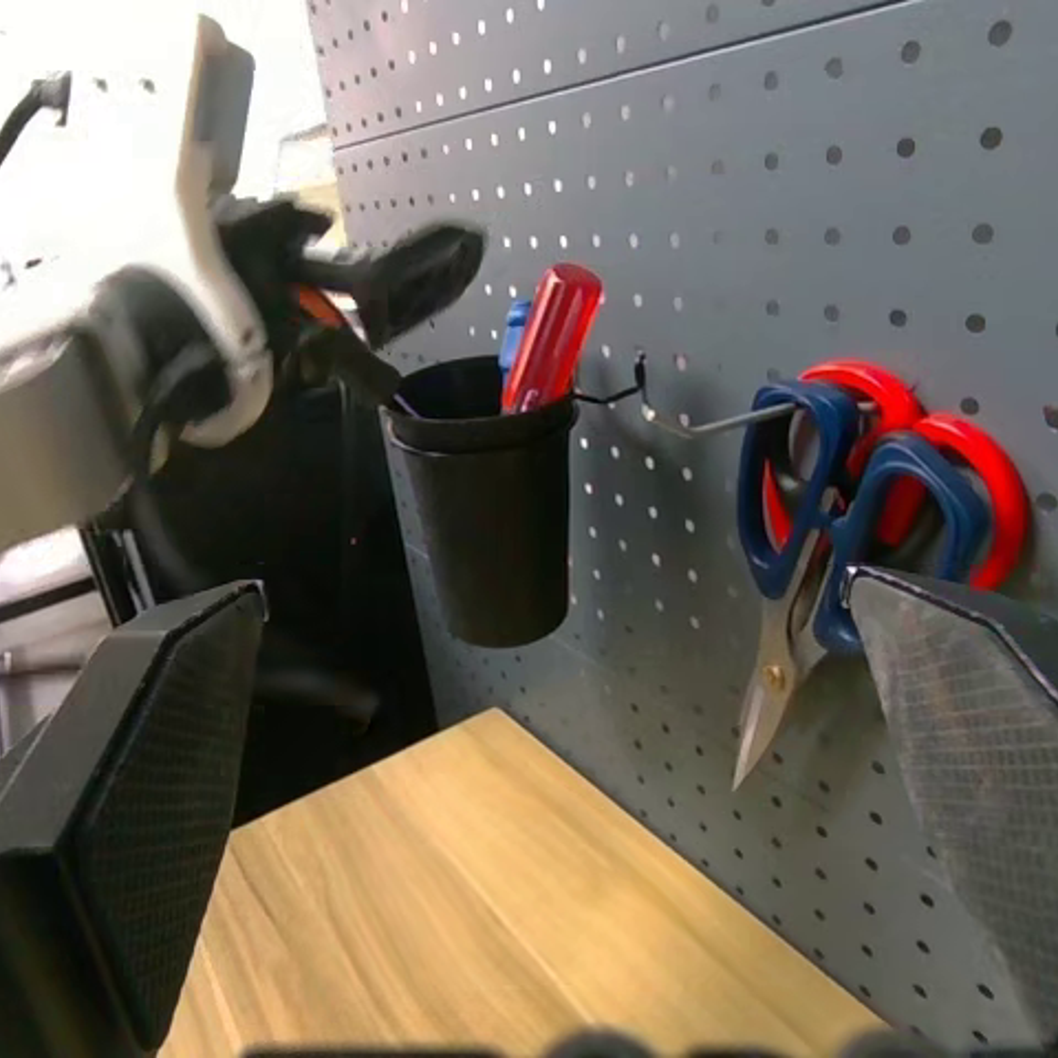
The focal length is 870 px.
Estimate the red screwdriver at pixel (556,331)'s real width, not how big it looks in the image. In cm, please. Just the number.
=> 2.3
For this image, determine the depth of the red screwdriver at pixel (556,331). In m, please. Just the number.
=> 0.325
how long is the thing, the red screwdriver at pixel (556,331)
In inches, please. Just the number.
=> 2.3
